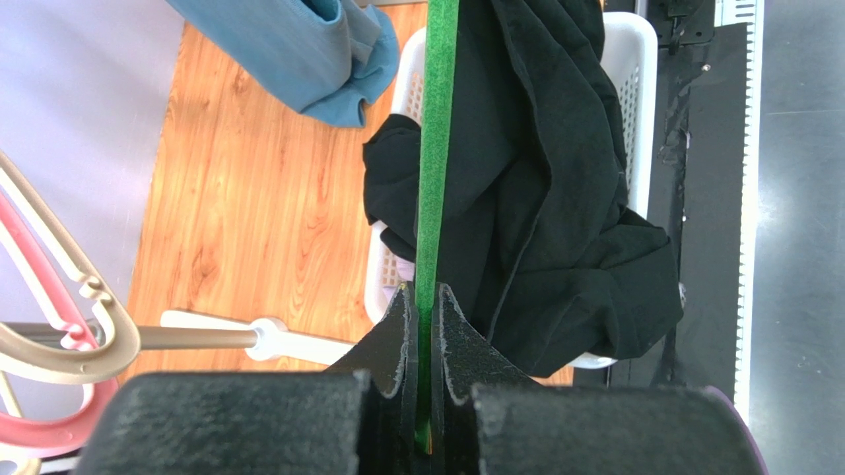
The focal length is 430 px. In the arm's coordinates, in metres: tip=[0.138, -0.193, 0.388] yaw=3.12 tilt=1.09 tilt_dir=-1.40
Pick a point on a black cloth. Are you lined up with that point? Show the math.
Black cloth: at (558, 268)
Going straight down, the gripper lands at: (514, 310)
Error right in the picture ≈ 0.035 m
Error up in the picture ≈ 0.034 m
Picture right, in the arm's axes = (cos(yaw), sin(yaw)) = (cos(3.12), sin(3.12)) = (-1.000, 0.022)
Picture up, in the arm's axes = (-sin(yaw), cos(yaw)) = (-0.022, -1.000)
Move = error right · picture right + error up · picture up = 0.035 · (-1.000, 0.022) + 0.034 · (-0.022, -1.000) = (-0.036, -0.033) m
Target = tip + move = (0.138, -0.193) + (-0.036, -0.033) = (0.102, -0.226) m
Distance to move = √((-0.036)² + (-0.033)²) = 0.049 m
Lined up (within 0.02 m)? 0.049 ≥ 0.02, so no
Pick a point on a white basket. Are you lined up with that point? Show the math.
White basket: at (629, 58)
Going straight down, the gripper lands at: (514, 310)
Error right in the picture ≈ 0.110 m
Error up in the picture ≈ 0.258 m
Picture right, in the arm's axes = (cos(yaw), sin(yaw)) = (cos(3.12), sin(3.12)) = (-1.000, 0.022)
Picture up, in the arm's axes = (-sin(yaw), cos(yaw)) = (-0.022, -1.000)
Move = error right · picture right + error up · picture up = 0.110 · (-1.000, 0.022) + 0.258 · (-0.022, -1.000) = (-0.116, -0.256) m
Target = tip + move = (0.138, -0.193) + (-0.116, -0.256) = (0.022, -0.449) m
Distance to move = √((-0.116)² + (-0.256)²) = 0.281 m
Lined up (within 0.02 m)? 0.281 ≥ 0.02, so no
